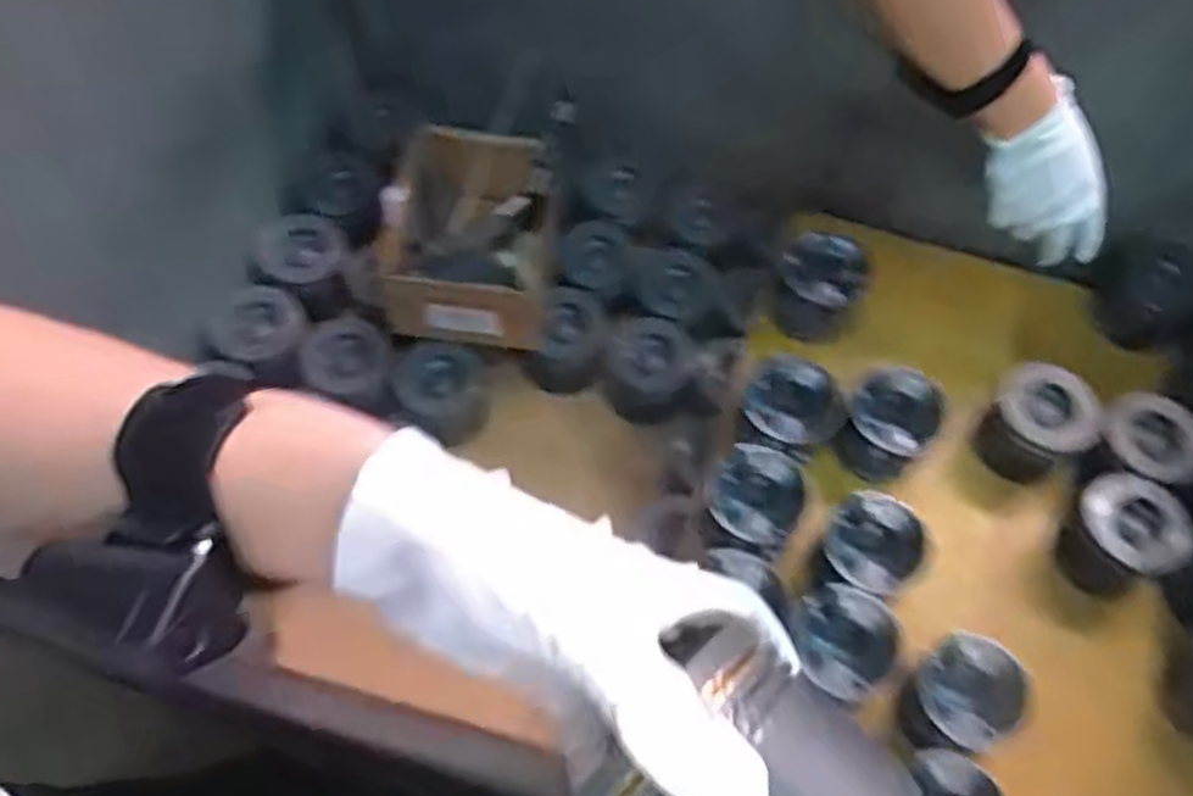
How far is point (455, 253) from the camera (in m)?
0.896
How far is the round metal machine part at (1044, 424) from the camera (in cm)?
87.7
